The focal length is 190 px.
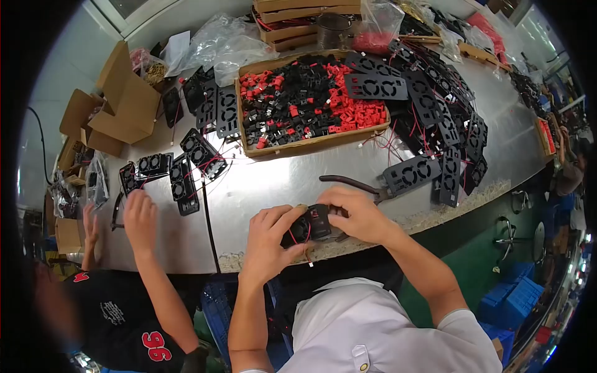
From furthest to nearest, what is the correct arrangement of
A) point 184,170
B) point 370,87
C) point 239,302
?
point 184,170
point 370,87
point 239,302

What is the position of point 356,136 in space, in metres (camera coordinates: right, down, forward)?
(0.099, -0.109, 0.370)

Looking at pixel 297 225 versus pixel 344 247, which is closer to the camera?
pixel 297 225

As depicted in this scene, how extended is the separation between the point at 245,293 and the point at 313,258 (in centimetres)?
14.5

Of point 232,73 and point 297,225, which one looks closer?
point 297,225

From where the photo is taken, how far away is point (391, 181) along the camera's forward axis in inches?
13.61

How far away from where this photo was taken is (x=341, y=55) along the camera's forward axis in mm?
403

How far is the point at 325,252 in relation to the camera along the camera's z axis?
1.156ft

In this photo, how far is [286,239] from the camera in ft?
1.037

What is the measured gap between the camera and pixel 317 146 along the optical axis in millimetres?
365

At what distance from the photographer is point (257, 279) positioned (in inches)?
10.74

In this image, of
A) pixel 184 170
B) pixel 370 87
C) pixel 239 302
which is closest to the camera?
pixel 239 302

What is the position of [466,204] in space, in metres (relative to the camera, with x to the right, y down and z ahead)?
(0.400, 0.036, 0.356)

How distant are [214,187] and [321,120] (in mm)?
266

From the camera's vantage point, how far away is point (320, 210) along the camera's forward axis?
32.3cm

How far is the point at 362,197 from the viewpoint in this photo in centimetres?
28.8

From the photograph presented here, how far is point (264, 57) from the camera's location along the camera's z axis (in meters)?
0.378

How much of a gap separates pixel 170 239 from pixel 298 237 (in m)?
0.327

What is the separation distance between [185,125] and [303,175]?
1.096 feet

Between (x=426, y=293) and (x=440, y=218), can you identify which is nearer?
(x=426, y=293)

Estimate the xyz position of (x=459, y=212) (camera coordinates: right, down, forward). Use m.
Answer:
(0.373, 0.053, 0.356)

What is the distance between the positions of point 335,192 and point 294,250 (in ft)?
0.386

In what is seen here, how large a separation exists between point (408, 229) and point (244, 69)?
0.543 metres
